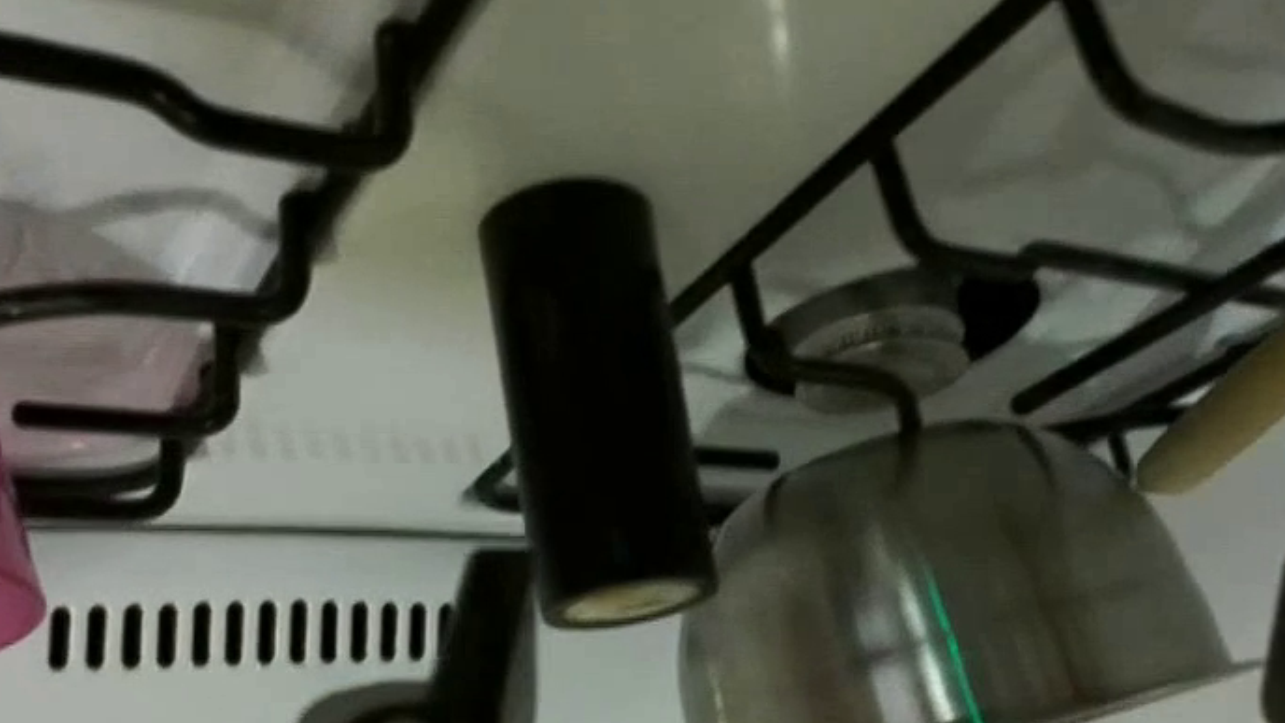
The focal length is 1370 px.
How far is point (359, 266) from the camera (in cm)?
30.9
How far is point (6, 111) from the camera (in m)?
0.244
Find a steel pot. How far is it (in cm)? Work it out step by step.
Position in the image: (957, 604)
Edges: (681, 666), (1163, 526)
Size in the image = √((1163 − 681)² + (666 − 526)²) = 502 px
Physical size ≈ 14.1 cm
Depth = focal length × physical size / size in the image = 1370 × 14.1 / 502 = 38.5 cm
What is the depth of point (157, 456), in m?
0.389
